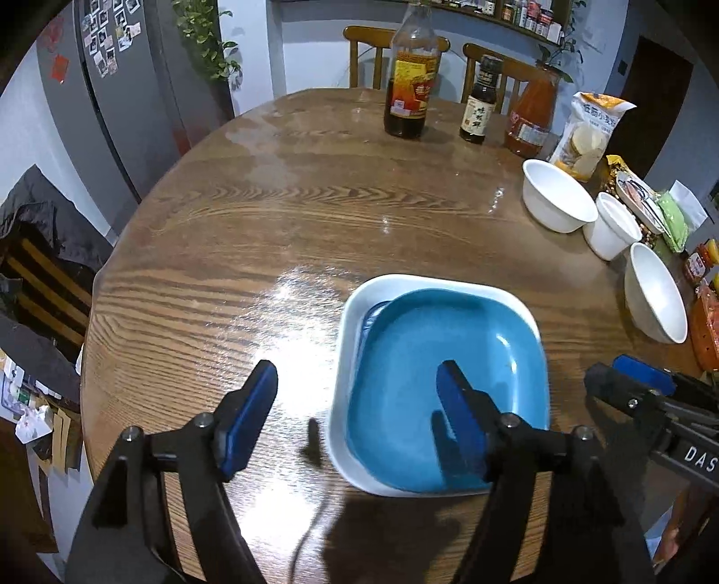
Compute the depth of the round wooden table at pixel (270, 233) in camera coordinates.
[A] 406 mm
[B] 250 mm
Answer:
[B] 250 mm
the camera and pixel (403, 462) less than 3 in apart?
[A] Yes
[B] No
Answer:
[B] No
